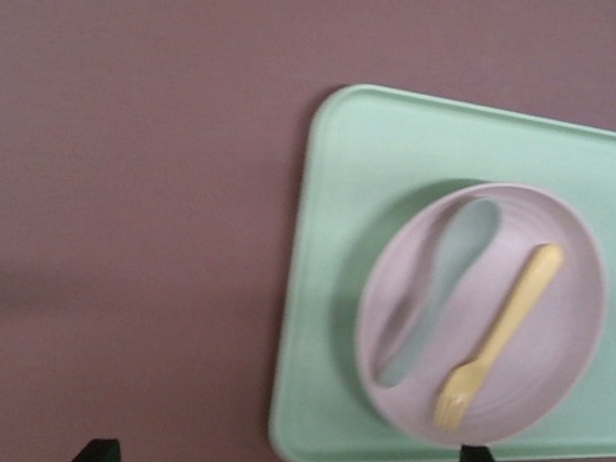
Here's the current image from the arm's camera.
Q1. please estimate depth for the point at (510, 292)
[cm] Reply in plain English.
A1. It's roughly 41.3 centimetres from the lens.

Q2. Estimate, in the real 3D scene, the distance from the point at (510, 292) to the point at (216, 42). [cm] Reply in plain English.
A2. Straight line: 26.5 centimetres.

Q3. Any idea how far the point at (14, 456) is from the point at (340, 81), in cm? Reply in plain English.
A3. I'd say 31.2 centimetres.

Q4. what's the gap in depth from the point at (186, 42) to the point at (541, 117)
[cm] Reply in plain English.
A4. Roughly 6.7 centimetres.

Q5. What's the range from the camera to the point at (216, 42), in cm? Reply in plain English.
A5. Approximately 34.3 centimetres.

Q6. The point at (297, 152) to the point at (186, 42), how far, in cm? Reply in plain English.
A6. 9.2 centimetres or so.

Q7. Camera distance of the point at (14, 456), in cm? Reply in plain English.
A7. Somewhere near 35.5 centimetres.

